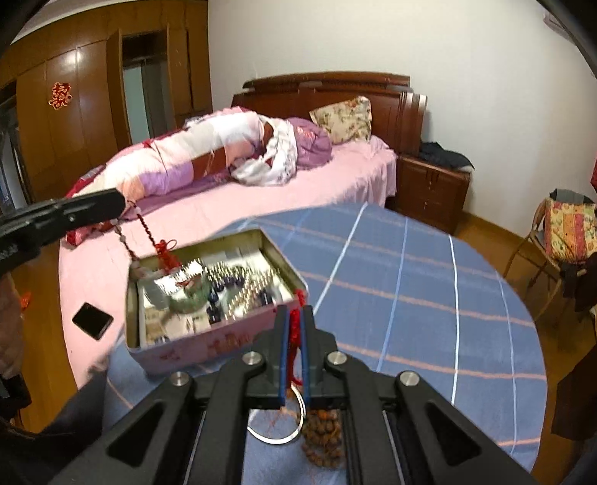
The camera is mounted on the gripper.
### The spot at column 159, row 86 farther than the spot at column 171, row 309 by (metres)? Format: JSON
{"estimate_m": 1.87}

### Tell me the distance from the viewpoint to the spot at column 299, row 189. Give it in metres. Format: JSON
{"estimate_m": 0.94}

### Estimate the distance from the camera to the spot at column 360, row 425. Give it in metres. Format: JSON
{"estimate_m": 0.05}

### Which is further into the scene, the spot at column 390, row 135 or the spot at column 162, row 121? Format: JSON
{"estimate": "spot at column 162, row 121"}

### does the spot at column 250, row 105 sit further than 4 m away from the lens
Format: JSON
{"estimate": false}

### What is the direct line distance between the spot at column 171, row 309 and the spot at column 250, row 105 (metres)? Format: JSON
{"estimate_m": 2.49}

